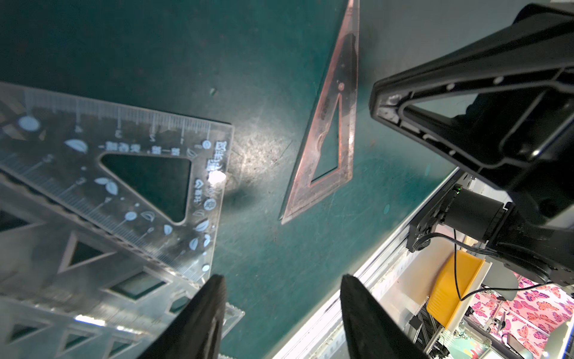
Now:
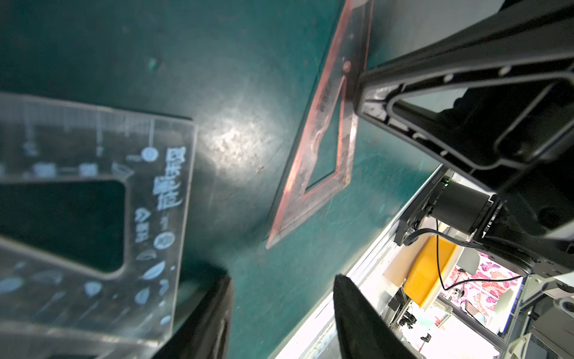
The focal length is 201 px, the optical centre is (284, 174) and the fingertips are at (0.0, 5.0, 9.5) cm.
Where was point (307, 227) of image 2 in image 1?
[313, 215]
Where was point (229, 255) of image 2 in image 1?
[251, 227]
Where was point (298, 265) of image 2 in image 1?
[307, 249]
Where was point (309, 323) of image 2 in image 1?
[320, 315]
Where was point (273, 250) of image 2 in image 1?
[284, 230]
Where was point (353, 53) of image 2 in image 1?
[345, 77]
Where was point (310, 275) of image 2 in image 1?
[318, 262]
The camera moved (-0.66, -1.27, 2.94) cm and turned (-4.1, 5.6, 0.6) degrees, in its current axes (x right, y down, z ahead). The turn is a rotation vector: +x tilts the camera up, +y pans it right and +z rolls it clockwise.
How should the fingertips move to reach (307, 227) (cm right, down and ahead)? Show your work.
In image 1: (313, 215)
Lens distortion: small
Corrected for the turn = (313, 215) rotated by (4.1, -5.6, -0.6) degrees = (293, 200)
Parallax in y = 200 − 227 = -27 px
Pixels from centre = 200 − 174 = 26 px
Depth = (focal length × move down − pixels from centre × move ahead) ÷ parallax = (201 × (-1.27) − 26 × 2.94) ÷ (-27) = (-255.27 − 76.44) ÷ (-27) = -331.71 ÷ (-27) = 12.3 cm
Right of the camera ≈ 1.4 cm
Down from the camera ≈ 3.0 cm
From the fingertips = (right, down, depth) − fingertips = (1.4, 3.0, 12.3) − (0.0, 5.0, 9.5) = (1.4, -2.0, 2.8) cm
Is that point where the fingertips would close? no
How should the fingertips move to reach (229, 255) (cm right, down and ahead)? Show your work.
In image 1: (251, 227)
Lens distortion: small
Corrected for the turn = (251, 227) rotated by (4.1, -5.6, -0.6) degrees = (232, 213)
Parallax in y = 213 − 255 = -42 px
Pixels from centre = 213 − 174 = 39 px
Depth = (focal length × move down − pixels from centre × move ahead) ÷ parallax = (201 × (-1.27) − 39 × 2.94) ÷ (-42) = (-255.27 − 114.66) ÷ (-42) = -369.93 ÷ (-42) = 8.8 cm
Right of the camera ≈ -2.4 cm
Down from the camera ≈ 3.3 cm
From the fingertips = (right, down, depth) − fingertips = (-2.4, 3.3, 8.8) − (0.0, 5.0, 9.5) = (-2.4, -1.7, -0.7) cm
Is that point where the fingertips would close? no
